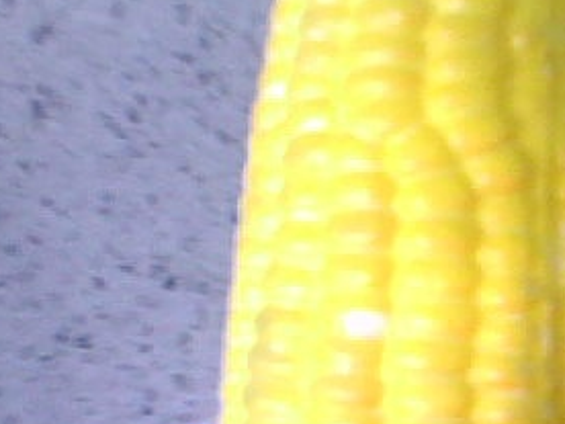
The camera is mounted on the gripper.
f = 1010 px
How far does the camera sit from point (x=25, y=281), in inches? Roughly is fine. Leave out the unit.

7

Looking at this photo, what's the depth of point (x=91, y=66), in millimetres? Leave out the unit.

174

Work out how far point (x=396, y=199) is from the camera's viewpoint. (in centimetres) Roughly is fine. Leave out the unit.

9

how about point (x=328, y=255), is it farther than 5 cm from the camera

yes

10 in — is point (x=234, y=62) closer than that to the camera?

yes

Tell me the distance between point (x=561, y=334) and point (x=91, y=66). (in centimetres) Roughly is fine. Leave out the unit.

11

